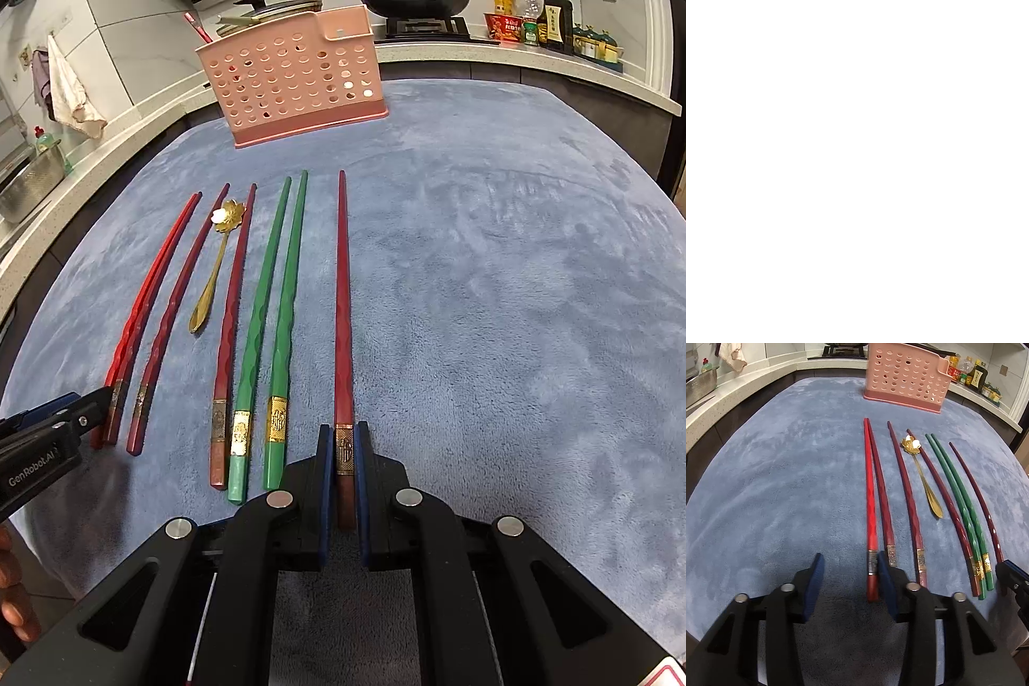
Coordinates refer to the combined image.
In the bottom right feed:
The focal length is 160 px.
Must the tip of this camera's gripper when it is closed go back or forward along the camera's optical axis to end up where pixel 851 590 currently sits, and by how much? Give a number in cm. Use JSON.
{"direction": "back", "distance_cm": 2.1}

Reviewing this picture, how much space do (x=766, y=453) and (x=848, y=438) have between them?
0.108m

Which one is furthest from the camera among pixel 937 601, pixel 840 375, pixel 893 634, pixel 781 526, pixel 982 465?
pixel 840 375

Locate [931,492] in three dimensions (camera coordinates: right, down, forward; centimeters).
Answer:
(7.9, -2.4, 16.1)

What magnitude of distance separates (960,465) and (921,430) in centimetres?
8.7

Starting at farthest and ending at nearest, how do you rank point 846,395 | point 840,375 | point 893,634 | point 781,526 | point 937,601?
point 840,375 → point 846,395 → point 781,526 → point 893,634 → point 937,601

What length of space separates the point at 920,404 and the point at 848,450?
24.3cm

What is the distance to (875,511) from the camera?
0.144 metres

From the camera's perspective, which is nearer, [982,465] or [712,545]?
[712,545]

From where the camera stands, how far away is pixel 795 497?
0.144 meters

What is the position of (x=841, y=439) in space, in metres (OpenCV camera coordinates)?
(-0.019, -0.097, 0.193)

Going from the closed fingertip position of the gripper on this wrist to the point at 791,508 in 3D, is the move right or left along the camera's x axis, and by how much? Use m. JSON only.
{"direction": "left", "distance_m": 0.053}

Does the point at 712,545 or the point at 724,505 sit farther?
the point at 724,505

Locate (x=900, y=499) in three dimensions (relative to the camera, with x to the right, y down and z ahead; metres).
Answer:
(0.041, -0.015, 0.153)

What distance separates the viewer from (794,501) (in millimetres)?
142

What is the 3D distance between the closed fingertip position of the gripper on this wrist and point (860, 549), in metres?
0.012

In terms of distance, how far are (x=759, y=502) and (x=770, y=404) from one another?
0.276 meters

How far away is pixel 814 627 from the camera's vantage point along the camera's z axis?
9.3 centimetres

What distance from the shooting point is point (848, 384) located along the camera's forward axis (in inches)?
13.15

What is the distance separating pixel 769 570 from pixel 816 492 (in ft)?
0.270

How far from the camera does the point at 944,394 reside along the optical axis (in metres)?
0.248

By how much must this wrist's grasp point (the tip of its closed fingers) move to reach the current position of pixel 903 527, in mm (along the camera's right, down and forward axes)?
(47, -23, 8)

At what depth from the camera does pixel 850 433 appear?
7.91 inches

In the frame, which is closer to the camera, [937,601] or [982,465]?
[937,601]

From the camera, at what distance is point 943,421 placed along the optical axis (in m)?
0.269

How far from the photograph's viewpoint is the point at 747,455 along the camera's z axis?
17.1 cm

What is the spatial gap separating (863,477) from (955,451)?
170 mm
